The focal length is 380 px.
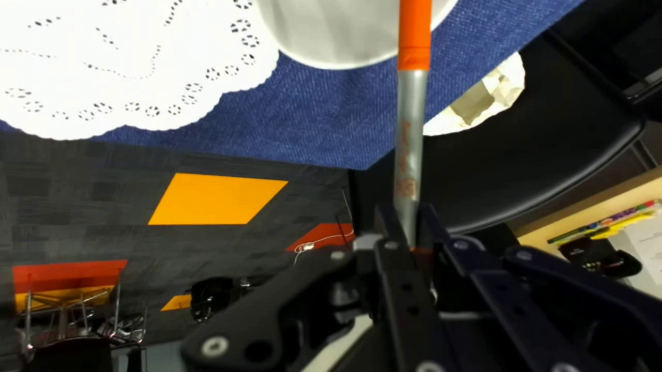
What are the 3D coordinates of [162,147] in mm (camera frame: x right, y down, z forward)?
(-160, -37, 355)

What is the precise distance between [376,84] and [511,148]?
398 mm

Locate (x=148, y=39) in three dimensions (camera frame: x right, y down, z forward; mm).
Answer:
(-120, -96, 246)

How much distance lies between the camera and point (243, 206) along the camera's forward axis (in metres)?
2.333

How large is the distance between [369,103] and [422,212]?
237 mm

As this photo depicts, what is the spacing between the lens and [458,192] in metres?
0.673

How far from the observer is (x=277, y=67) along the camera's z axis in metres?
0.300

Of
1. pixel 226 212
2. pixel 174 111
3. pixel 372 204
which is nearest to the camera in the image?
pixel 174 111

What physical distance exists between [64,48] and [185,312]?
4468 millimetres

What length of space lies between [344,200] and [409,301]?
8.404 ft

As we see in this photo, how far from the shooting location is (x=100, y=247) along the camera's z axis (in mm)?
2325

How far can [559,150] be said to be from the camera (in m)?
0.605

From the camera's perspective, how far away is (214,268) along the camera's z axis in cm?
327.7

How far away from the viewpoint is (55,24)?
22.2cm

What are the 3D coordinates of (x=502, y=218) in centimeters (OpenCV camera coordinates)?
(28.5, 5.4, 64.0)

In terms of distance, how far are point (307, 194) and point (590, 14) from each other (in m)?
1.685

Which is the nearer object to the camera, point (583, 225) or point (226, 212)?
point (583, 225)

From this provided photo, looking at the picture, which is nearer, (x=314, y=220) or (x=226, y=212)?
(x=226, y=212)

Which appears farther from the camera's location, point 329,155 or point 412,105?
point 329,155

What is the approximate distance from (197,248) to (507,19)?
9.072 ft

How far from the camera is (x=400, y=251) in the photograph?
4.90 inches

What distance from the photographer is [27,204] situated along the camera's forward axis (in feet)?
5.601

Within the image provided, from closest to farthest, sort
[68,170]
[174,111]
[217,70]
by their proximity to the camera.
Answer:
[217,70] → [174,111] → [68,170]
